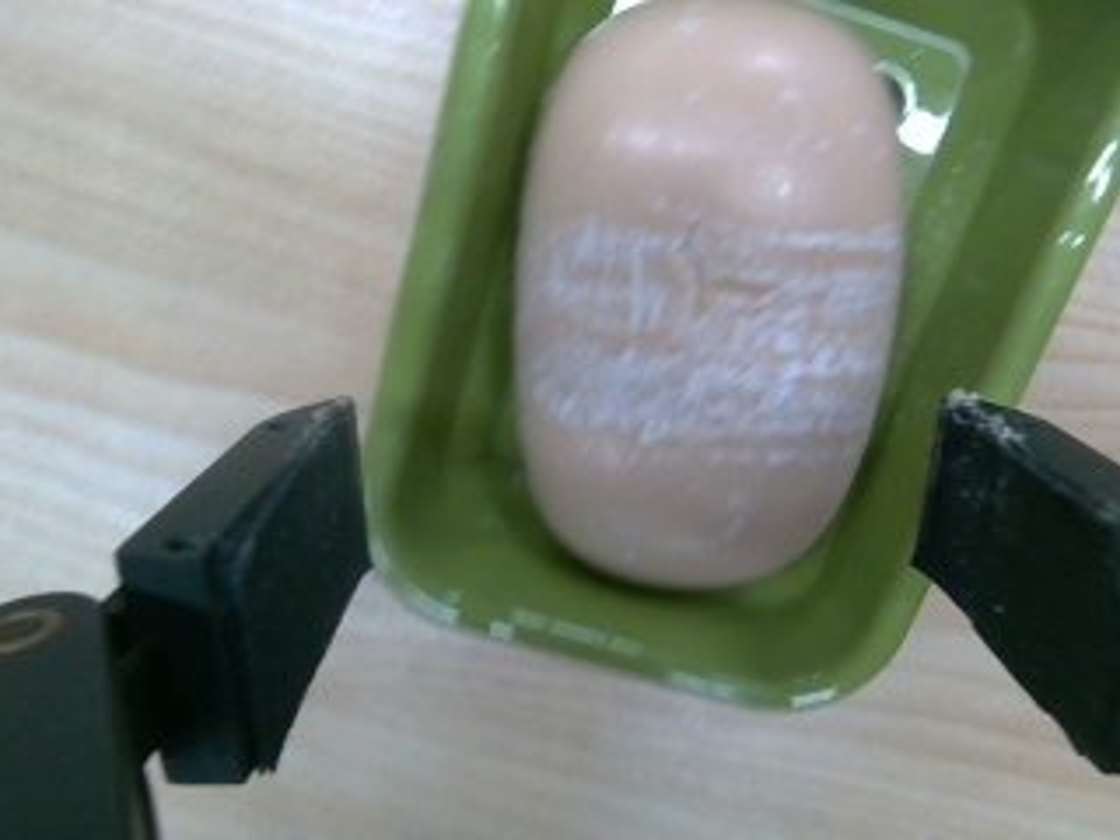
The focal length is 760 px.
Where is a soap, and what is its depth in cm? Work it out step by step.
Pixel: (708, 288)
Edge pixels: (516, 294), (897, 294)
Size in the image = 897 - 516 = 381 px
Actual size: about 5.2 cm
Distance = focal length * actual size / size in the image = 760 * 5.2 / 381 = 10.4 cm
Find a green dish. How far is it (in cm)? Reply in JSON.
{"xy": [1030, 78], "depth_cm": 12.0}
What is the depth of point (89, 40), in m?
0.132
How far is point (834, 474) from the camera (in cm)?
10.7
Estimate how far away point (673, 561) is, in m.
0.120
